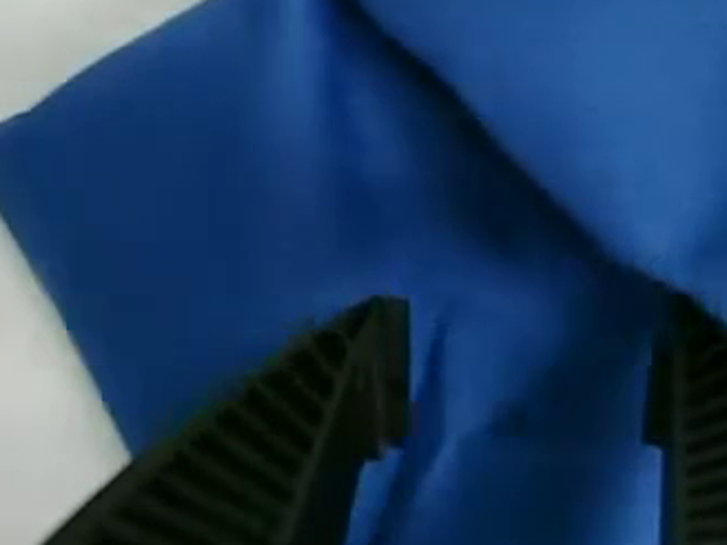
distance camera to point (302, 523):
3.8 inches.
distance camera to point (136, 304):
6.5 inches.
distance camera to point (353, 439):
4.6 inches.
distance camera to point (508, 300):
6.0 inches.
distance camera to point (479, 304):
6.0 inches.
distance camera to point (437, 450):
6.3 inches.
